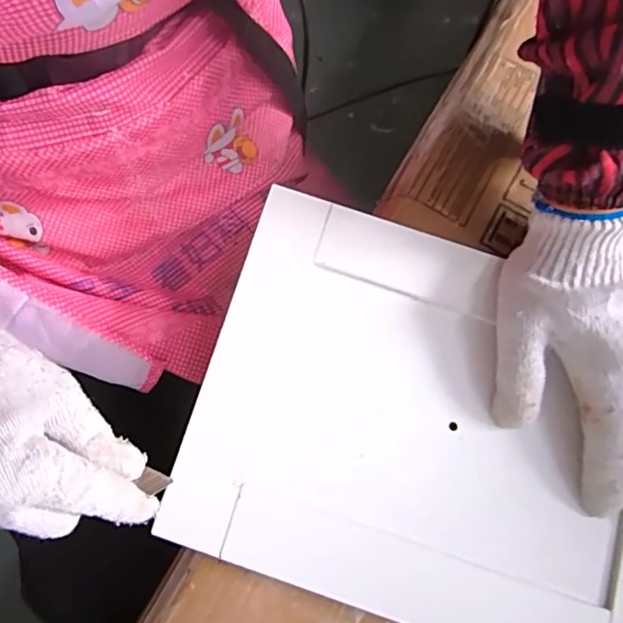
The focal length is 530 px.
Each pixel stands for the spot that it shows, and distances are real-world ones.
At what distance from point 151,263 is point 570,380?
0.292 metres

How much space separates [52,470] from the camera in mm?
227

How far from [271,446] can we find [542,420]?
0.157m

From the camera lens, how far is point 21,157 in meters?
0.292

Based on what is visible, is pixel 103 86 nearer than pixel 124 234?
Yes

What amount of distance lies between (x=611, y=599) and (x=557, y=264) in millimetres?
182

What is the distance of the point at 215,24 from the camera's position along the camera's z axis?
0.323 m

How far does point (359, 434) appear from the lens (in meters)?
0.313

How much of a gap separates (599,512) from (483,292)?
13.4 centimetres

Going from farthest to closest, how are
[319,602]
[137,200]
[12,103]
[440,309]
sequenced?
1. [137,200]
2. [440,309]
3. [319,602]
4. [12,103]

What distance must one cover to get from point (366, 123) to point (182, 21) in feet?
3.132

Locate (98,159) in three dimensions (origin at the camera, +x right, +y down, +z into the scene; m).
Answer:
(-0.135, -0.096, 0.310)

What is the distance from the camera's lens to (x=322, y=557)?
29.1 cm

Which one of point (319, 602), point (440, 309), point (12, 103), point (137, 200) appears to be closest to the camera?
point (12, 103)

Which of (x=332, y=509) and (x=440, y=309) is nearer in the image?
(x=332, y=509)

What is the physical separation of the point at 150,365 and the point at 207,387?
8.1 centimetres

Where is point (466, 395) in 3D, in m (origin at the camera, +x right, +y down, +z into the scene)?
(0.088, 0.049, 0.330)

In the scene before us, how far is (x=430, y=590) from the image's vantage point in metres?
0.298

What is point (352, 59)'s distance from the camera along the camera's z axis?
1.218 m

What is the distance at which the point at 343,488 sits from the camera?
0.997 ft

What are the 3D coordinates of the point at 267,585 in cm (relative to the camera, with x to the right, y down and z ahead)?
(-2.7, 15.0, 29.5)

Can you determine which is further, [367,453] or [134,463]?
[367,453]

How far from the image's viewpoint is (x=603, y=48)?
24.9 centimetres
